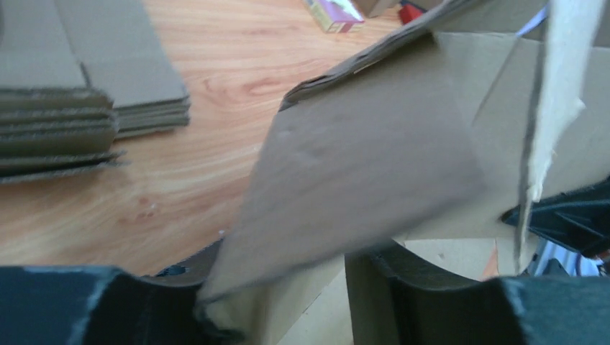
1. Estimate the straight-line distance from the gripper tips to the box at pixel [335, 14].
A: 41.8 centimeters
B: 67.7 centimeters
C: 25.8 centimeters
A
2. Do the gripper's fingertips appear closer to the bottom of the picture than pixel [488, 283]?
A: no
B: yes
A
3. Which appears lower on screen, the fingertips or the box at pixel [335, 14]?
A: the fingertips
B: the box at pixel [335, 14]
A
